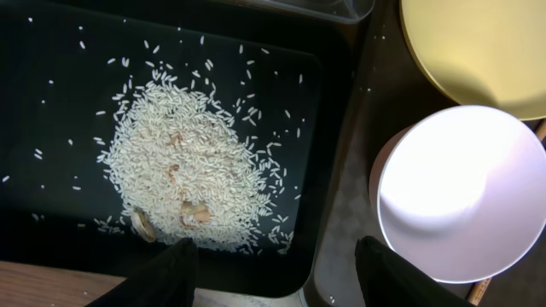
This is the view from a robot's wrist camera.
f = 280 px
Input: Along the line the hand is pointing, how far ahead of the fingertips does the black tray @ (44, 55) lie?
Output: 14.4 centimetres
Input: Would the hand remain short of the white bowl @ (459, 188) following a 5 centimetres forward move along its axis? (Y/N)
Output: Y
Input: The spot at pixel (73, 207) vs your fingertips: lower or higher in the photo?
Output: higher
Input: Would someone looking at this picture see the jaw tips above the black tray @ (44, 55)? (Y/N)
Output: N
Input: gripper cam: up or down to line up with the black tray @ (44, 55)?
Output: up
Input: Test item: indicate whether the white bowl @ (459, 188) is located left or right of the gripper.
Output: right
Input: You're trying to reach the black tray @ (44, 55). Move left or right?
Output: left
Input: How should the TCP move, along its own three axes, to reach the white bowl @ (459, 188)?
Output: 15.2 centimetres right, 5.3 centimetres down and 12.0 centimetres forward
